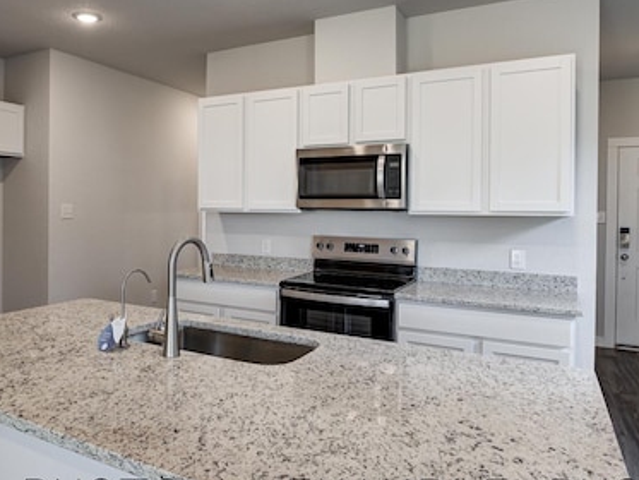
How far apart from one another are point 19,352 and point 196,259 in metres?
3.17

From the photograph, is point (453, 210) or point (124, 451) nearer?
point (124, 451)

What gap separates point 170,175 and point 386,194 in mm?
2961

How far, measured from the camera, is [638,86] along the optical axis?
5492 mm

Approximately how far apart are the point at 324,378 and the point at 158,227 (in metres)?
4.16

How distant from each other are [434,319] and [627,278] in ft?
11.7

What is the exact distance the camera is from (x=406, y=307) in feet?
9.87

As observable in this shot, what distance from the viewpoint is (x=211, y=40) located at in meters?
3.87

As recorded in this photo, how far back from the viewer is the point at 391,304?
2994 mm

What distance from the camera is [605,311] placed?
5.76 meters

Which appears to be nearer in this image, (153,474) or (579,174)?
(153,474)

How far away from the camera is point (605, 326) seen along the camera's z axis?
5771 millimetres

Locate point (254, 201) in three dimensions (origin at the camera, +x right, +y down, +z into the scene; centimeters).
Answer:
(-47, -28, 366)

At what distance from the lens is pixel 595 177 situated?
3.27 m

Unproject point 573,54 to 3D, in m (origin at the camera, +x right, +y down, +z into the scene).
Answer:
(1.36, -1.03, 3.08)

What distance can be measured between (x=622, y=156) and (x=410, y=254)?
10.3 ft

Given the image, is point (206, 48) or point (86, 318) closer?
point (86, 318)

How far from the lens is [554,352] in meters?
2.80

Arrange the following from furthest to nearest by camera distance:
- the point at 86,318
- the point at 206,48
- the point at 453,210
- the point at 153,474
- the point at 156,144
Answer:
the point at 156,144 > the point at 206,48 > the point at 453,210 > the point at 86,318 > the point at 153,474

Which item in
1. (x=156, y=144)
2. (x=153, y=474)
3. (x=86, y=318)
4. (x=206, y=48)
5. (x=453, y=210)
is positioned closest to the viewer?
(x=153, y=474)

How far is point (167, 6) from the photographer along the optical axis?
317 centimetres

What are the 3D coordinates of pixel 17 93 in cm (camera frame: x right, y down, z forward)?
(-255, -124, 407)

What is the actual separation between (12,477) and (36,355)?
1.35 ft
